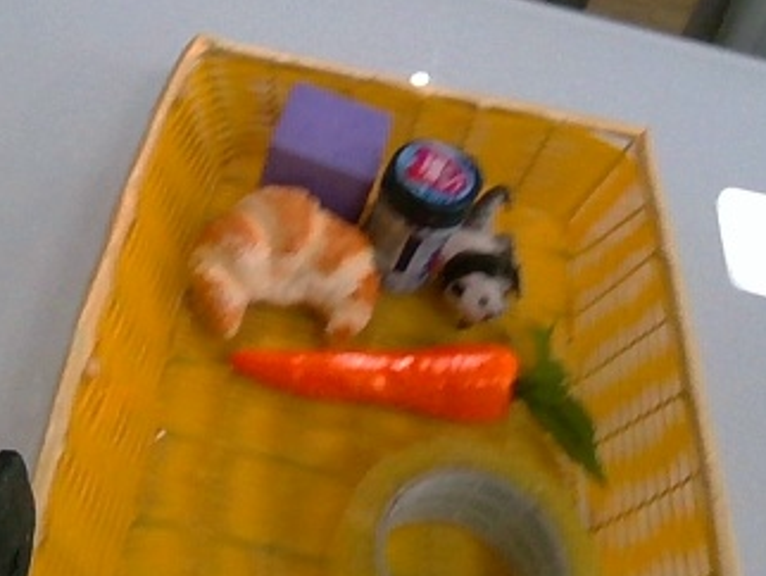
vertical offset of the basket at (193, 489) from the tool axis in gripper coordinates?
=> down by 0.222 m
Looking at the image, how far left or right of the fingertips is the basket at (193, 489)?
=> left by 0.064 m
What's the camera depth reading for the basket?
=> 0.429 m
